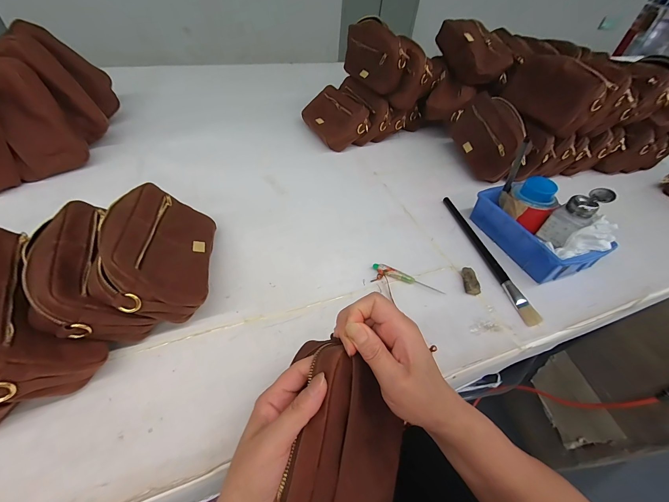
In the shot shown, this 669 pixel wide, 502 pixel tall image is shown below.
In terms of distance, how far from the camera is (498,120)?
650 millimetres

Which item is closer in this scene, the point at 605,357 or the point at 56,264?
the point at 56,264

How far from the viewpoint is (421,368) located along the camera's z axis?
0.754 feet

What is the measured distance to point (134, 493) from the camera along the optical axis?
26.5 cm

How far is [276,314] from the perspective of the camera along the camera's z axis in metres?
0.416

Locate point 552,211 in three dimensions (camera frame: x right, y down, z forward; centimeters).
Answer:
(38.0, -6.9, 50.7)

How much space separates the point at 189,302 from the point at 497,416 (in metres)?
1.263

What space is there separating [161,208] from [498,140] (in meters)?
0.674

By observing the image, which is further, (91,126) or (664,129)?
(664,129)

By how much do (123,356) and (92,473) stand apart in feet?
0.392

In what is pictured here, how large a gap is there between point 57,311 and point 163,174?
44.4 cm

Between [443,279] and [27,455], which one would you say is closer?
[27,455]

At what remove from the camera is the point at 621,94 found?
61.9 cm

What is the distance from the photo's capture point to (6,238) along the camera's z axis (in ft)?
1.092

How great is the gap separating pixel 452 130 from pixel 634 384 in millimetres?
751

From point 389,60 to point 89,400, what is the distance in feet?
2.655

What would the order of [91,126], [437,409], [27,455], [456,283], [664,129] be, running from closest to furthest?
[437,409] < [27,455] < [456,283] < [91,126] < [664,129]

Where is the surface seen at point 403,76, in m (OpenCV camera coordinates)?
(0.166, -0.420, 0.704)

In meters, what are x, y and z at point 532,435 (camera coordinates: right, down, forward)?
(0.708, 0.661, 1.043)

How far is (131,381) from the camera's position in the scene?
339mm

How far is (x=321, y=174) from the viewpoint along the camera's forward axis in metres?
0.694

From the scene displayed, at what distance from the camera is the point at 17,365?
0.263m

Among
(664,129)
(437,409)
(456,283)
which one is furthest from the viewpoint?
(664,129)
